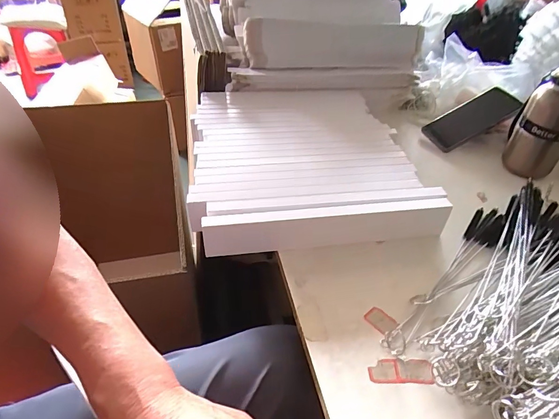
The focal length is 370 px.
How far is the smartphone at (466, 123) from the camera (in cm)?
66.7
